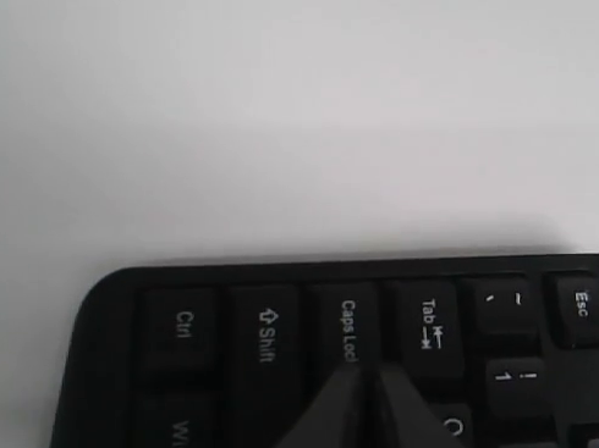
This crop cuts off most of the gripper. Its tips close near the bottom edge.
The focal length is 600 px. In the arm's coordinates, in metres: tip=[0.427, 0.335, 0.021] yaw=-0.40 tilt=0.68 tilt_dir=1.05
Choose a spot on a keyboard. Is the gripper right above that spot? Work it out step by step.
Keyboard: at (196, 363)
Where the gripper would land: (350, 442)
Offset right in the picture ≈ -0.037 m
Offset up in the picture ≈ 0.015 m
Picture right, in the arm's axes = (cos(yaw), sin(yaw)) = (cos(-0.40), sin(-0.40)) = (0.921, -0.389)
Picture up, in the arm's axes = (-sin(yaw), cos(yaw)) = (0.389, 0.921)
Move = offset right * picture right + offset up * picture up = -0.037 * (0.921, -0.389) + 0.015 * (0.389, 0.921) = (-0.028, 0.028) m
New position = tip + move = (0.427, 0.335) + (-0.028, 0.028) = (0.399, 0.363) m
Length of the move = sqrt((-0.028)^2 + 0.028^2) = 0.040 m
Lined up (within 0.02 m)? 0.040 >= 0.02, so no
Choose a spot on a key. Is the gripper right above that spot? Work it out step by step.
Key: at (180, 316)
Where the gripper would land: (350, 442)
Offset right in the picture ≈ -0.041 m
Offset up in the picture ≈ 0.026 m
Picture right, in the arm's axes = (cos(yaw), sin(yaw)) = (cos(-0.40), sin(-0.40)) = (0.921, -0.389)
Picture up, in the arm's axes = (-sin(yaw), cos(yaw)) = (0.389, 0.921)
Move = offset right * picture right + offset up * picture up = -0.041 * (0.921, -0.389) + 0.026 * (0.389, 0.921) = (-0.028, 0.040) m
New position = tip + move = (0.427, 0.335) + (-0.028, 0.040) = (0.399, 0.375) m
Length of the move = sqrt((-0.028)^2 + 0.040^2) = 0.049 m
Lined up (within 0.02 m)? 0.049 >= 0.02, so no
